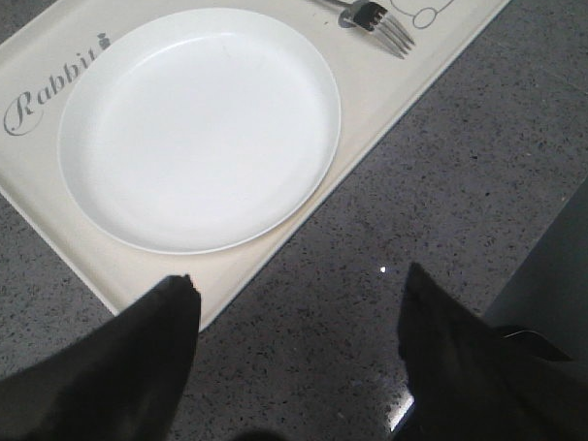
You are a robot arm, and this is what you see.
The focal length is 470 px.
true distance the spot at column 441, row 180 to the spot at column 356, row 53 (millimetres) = 113
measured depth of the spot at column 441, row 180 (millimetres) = 297
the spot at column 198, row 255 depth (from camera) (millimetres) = 291
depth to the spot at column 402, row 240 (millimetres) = 286
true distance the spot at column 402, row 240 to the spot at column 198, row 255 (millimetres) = 124
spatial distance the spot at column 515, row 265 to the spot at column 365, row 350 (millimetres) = 100
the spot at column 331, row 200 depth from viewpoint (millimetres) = 300
